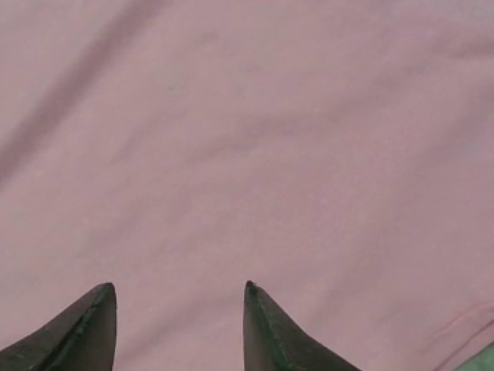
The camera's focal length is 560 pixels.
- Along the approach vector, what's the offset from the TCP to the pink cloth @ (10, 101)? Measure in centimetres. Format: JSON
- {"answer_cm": 20.7}
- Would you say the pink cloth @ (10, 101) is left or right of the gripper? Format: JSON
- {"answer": "left"}
